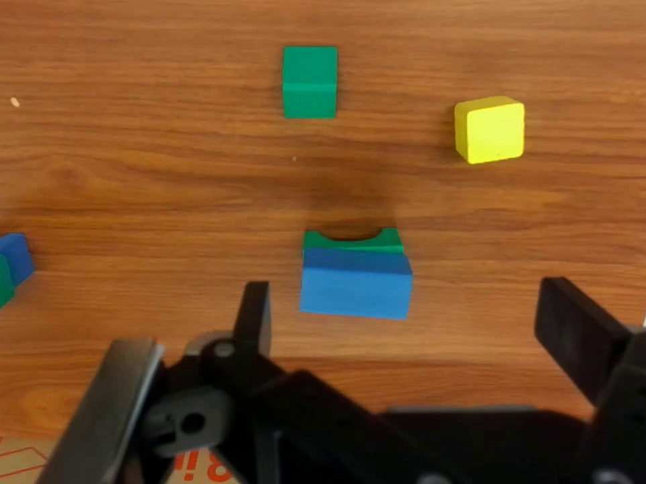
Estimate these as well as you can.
Between the point at column 330, row 174 and the point at column 429, row 458, the more distant from the lens is the point at column 330, row 174.
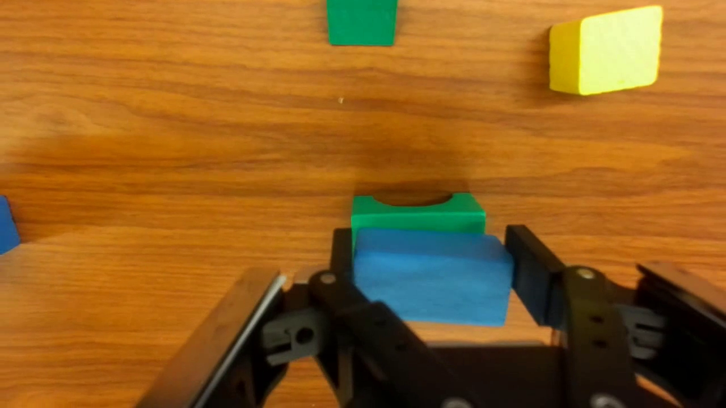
Between the plain mid-blue rectangular block at column 437, row 283 and the point at column 394, row 173, the more distant from the lens is the point at column 394, row 173.
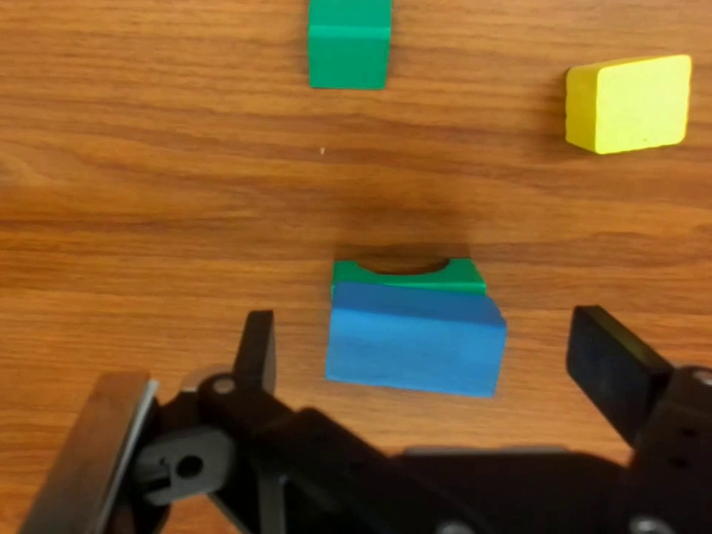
Between the blue rectangular block at column 416, row 340 and the green arch at column 463, row 274, the more distant from the lens is the green arch.
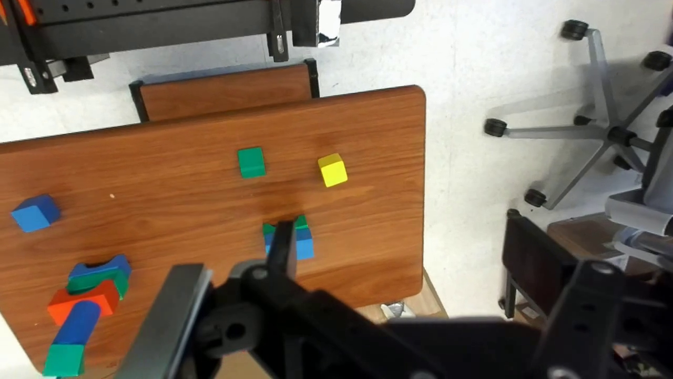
Between the point at column 593, row 113 and the blue block at column 304, row 248, the more distant from the lens is the point at column 593, row 113.
